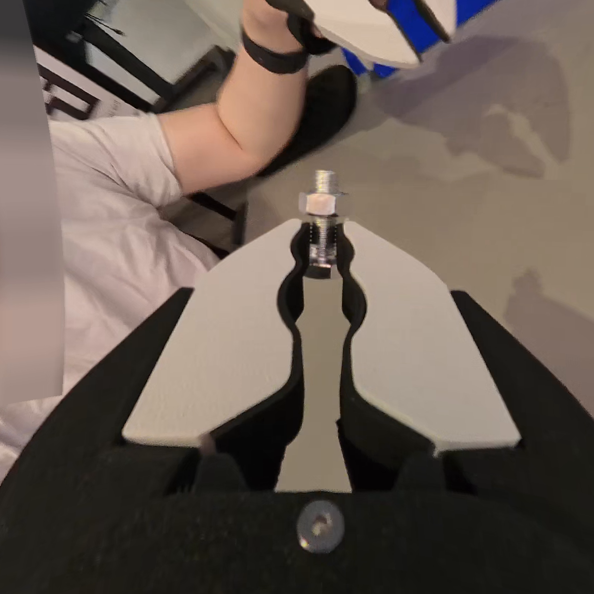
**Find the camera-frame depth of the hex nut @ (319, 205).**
0.128 m

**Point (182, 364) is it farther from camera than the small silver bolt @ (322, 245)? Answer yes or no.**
no

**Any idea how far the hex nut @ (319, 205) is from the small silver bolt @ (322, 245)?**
0.014 m

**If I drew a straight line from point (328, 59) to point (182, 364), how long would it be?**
0.592 m

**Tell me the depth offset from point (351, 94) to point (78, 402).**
-0.382 m

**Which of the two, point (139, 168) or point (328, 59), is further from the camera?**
point (328, 59)

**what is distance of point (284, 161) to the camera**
0.503 m

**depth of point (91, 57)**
2.382 m

